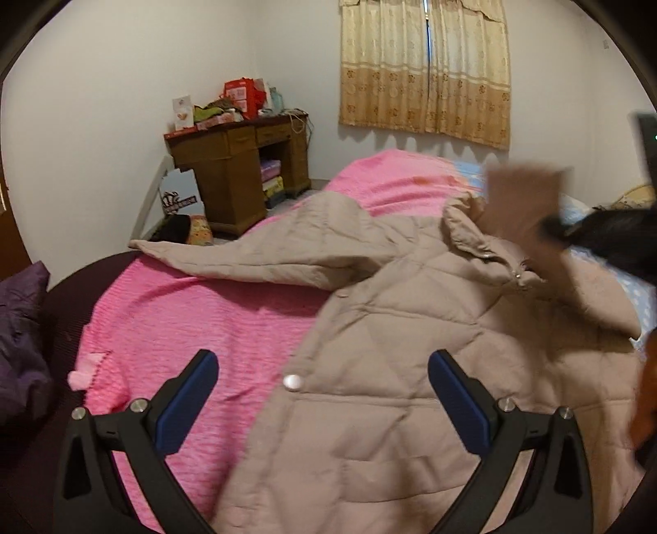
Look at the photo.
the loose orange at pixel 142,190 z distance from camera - not in view
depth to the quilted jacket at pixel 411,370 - 17 cm
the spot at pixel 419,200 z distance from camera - 49 cm
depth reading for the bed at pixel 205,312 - 23 cm
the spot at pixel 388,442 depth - 13 cm
